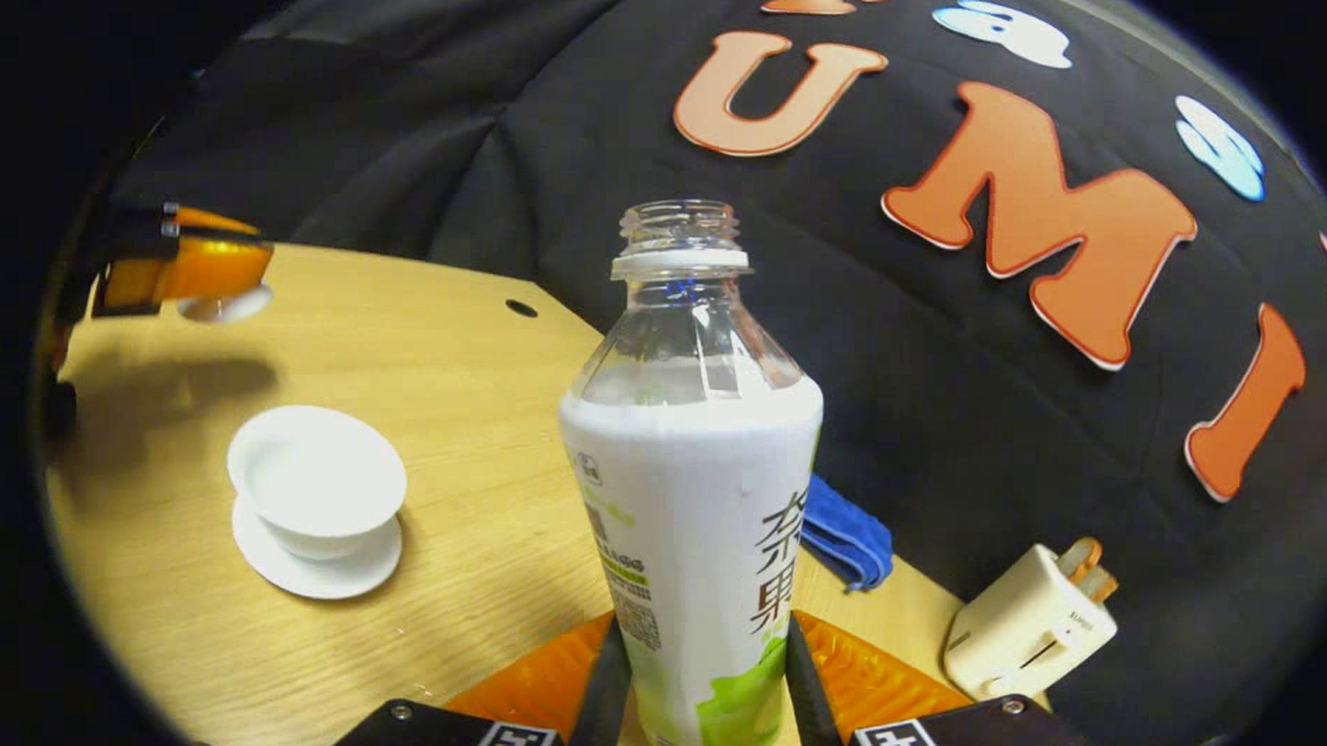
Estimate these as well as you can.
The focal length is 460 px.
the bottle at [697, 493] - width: 4.7 centimeters
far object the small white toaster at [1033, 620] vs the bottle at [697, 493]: the small white toaster
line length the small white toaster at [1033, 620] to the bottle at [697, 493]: 41.6 centimeters
